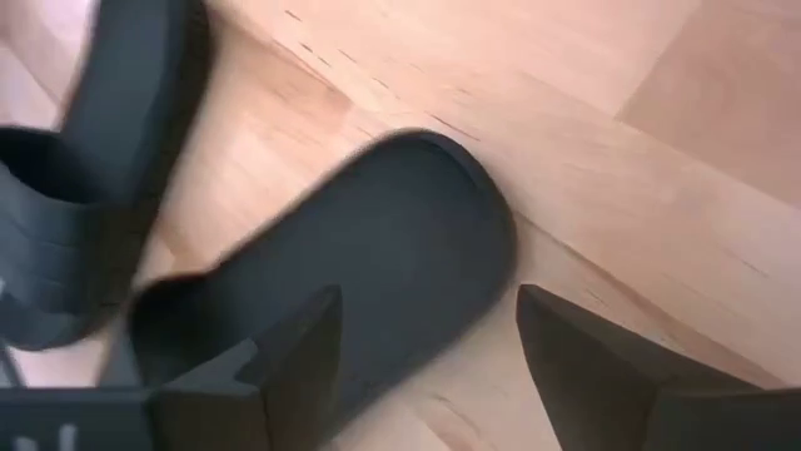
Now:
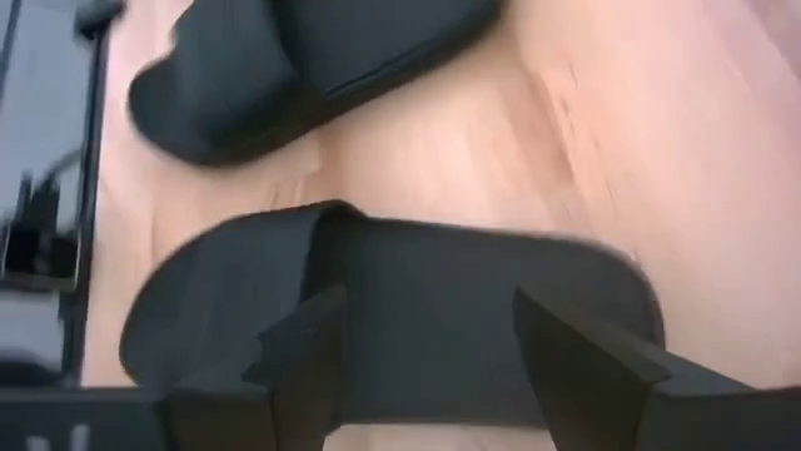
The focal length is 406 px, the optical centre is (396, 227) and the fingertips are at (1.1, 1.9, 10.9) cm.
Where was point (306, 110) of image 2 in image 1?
[122, 228]
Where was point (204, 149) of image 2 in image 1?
[75, 321]
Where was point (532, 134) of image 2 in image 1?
[298, 92]
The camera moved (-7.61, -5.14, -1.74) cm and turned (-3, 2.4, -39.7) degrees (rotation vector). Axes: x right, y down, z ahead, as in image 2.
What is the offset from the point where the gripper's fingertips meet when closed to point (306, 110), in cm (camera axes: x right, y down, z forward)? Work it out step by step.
In image 1: (122, 228)
Lens distortion: small
Without the rotation = (122, 228) rotated by (3, -2.4, 39.7) degrees = (167, 20)
Parallax in x = 167 - 306 = -139 px
Pixels from centre = 167 - 396 = -229 px
Depth = (focal length * move right - pixels from centre * move ahead) / parallax = (406 * (-7.61) - (-229) * (-1.74)) / (-139) = (-3089.66 - 398.46) / (-139) = -3488.12 / (-139) = 25.1 cm
Right of the camera = (x - centre x) * depth / focal length = (306 - 396) * 25.1 / 406 = -5.6 cm
Down from the camera = (y - centre y) * depth / focal length = (110 - 227) * 25.1 / 406 = -7.2 cm
From the fingertips = (right, down, depth) - fingertips = (-5.6, -7.2, 25.1) - (1.1, 1.9, 10.9) = (-6.7, -9.1, 14.2) cm
Between the fingers? no
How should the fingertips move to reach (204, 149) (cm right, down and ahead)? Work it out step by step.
In image 1: (75, 321)
Lens distortion: small
Without the rotation = (75, 321) rotated by (3, -2.4, 39.7) degrees = (68, 63)
Parallax in x = 68 - 204 = -136 px
Pixels from centre = 68 - 396 = -328 px
Depth = (focal length * move right - pixels from centre * move ahead) / parallax = (406 * (-7.61) - (-328) * (-1.74)) / (-136) = (-3089.66 - 570.72) / (-136) = -3660.38 / (-136) = 26.9 cm
Right of the camera = (x - centre x) * depth / focal length = (204 - 396) * 26.9 / 406 = -12.7 cm
Down from the camera = (y - centre y) * depth / focal length = (149 - 227) * 26.9 / 406 = -5.2 cm
From the fingertips = (right, down, depth) - fingertips = (-12.7, -5.2, 26.9) - (1.1, 1.9, 10.9) = (-13.8, -7.1, 16.0) cm
Between the fingers? no
